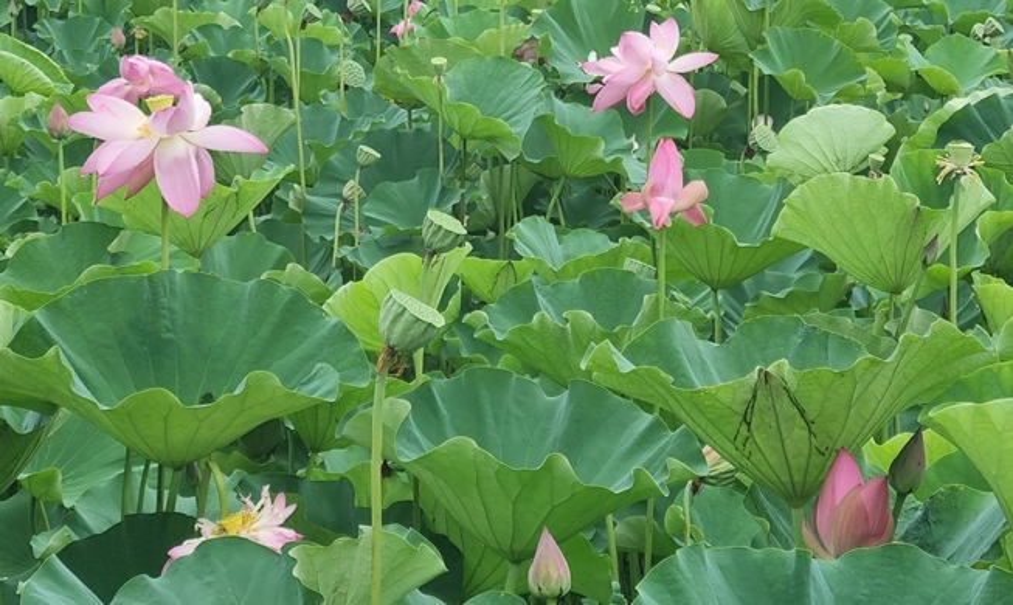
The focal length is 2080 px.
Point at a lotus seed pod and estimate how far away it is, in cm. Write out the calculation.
Location: (407, 323)
Opposite edges: (380, 306), (435, 337)
Apparent size = sqrt((435 - 380)**2 + (337 - 306)**2) = 63 px
True size ~ 6.6 cm
Distance = focal length * true size / apparent size = 2080 * 6.6 / 63 = 217.9 cm
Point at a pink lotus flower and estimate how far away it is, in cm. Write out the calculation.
Location: (159, 148)
Opposite edges: (70, 126), (266, 152)
Apparent size = sqrt((266 - 70)**2 + (152 - 126)**2) = 198 px
True size ~ 26.6 cm
Distance = focal length * true size / apparent size = 2080 * 26.6 / 198 = 279.4 cm
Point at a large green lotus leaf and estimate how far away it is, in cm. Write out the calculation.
Location: (782, 391)
Opposite edges: (596, 379), (993, 360)
Apparent size = sqrt((993 - 596)**2 + (379 - 360)**2) = 397 px
True size ~ 49.9 cm
Distance = focal length * true size / apparent size = 2080 * 49.9 / 397 = 261.4 cm
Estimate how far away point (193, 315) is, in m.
2.872
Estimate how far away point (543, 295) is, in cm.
343.7
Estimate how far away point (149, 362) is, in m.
2.839
